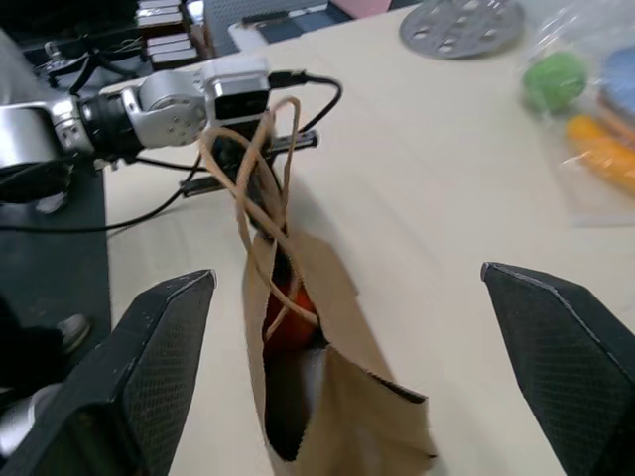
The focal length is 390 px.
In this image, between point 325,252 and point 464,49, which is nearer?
point 325,252

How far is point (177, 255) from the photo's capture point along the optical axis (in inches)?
16.36

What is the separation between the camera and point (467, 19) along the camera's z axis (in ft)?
2.180

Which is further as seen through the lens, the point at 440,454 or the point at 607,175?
the point at 607,175

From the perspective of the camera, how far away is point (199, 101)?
0.327m

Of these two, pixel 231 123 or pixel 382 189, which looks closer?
pixel 231 123

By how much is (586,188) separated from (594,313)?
447mm

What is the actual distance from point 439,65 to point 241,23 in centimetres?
78.1

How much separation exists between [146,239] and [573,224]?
17.88 inches

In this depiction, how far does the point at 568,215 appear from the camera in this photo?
0.408 m

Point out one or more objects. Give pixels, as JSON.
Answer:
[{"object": "orange plush toy", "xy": [289, 317]}]

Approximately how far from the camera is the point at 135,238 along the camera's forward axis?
1.426 ft

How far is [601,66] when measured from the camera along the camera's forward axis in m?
0.457

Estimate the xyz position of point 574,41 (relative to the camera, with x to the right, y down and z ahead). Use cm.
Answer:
(33.0, -25.0, 48.9)

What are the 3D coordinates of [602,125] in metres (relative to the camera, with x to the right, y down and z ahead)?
(0.323, -0.127, 0.432)

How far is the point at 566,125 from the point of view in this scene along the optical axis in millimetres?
467

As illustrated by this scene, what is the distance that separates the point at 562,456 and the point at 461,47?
27.44 inches

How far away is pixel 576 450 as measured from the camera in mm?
67
